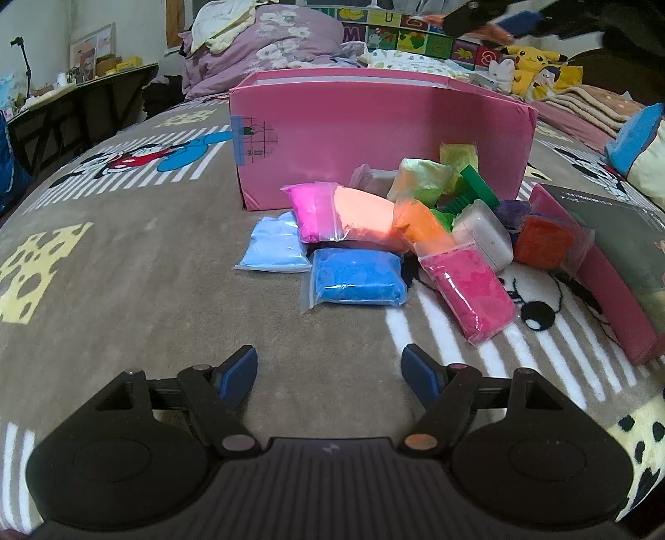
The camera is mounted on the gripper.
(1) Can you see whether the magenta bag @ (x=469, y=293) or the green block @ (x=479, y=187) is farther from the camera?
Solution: the green block
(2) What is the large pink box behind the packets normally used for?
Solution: Storing or carrying things
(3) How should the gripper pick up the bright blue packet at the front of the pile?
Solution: Squeeze it gently around the middle, since the clear wrapping looks thin and the contents look soft.
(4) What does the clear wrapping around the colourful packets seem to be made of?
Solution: It seems to be made of thin, see-through plastic.
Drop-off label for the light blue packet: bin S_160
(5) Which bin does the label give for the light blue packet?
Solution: Bin S_160
